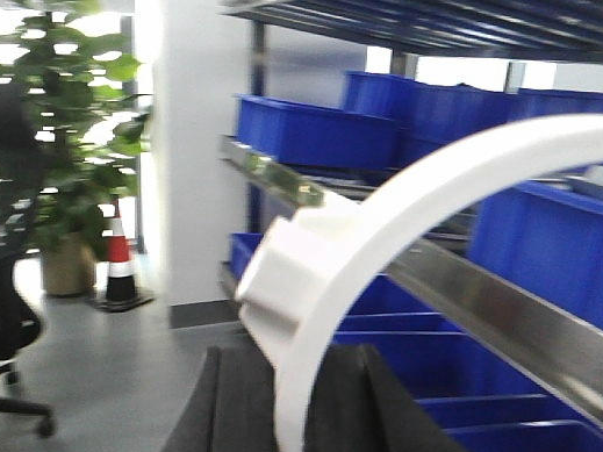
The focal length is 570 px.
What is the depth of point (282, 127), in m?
1.508
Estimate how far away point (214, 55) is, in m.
2.317
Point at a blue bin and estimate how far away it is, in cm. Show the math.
Location: (566, 245)
Opposite edges: (561, 306), (592, 198)
Apparent size = √((592 - 561)² + (306 - 198)²) = 112 px
Physical size ≈ 14.9 cm
Distance from the camera = focal length × physical size / apparent size = 570 × 14.9 / 112 = 75.8 cm
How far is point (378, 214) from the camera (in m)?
0.094
